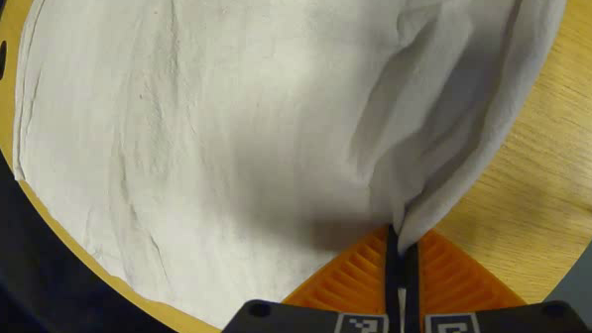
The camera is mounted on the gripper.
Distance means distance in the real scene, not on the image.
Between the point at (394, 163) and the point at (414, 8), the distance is 63 mm.
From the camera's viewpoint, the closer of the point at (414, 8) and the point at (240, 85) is the point at (414, 8).
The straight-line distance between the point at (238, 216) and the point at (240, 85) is 64 mm.
